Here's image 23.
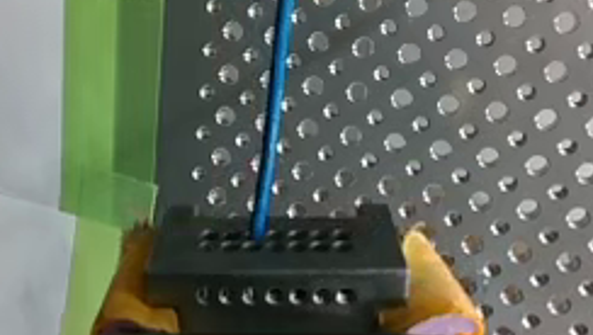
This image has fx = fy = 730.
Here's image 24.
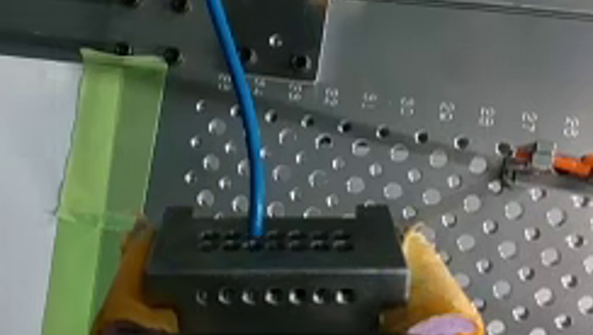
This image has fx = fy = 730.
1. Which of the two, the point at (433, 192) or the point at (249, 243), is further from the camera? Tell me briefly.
the point at (433, 192)
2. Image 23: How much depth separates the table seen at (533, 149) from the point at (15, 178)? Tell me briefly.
5.8 cm farther.
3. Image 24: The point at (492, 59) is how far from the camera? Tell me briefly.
Somewhere near 37.8 cm.
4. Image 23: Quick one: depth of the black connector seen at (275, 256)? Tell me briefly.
Around 11.9 cm.
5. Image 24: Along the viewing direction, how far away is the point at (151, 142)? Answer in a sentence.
It's roughly 40.6 cm from the lens.
